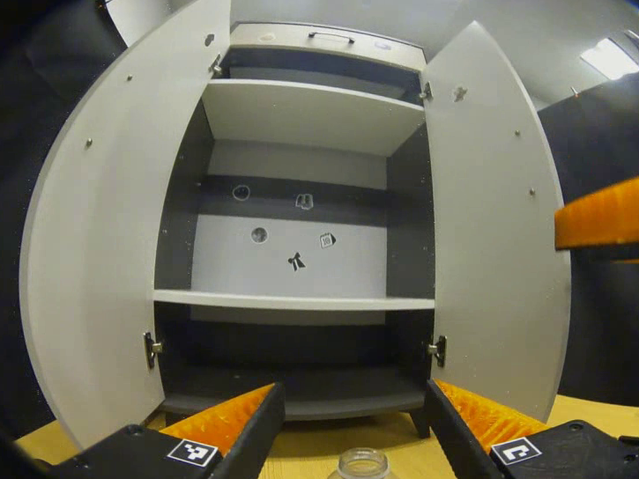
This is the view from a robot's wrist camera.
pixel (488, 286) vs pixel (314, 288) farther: Pixel (314, 288)
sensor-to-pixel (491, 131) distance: 31.3 cm
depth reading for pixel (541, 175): 22.9 cm
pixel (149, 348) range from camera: 30.4 cm
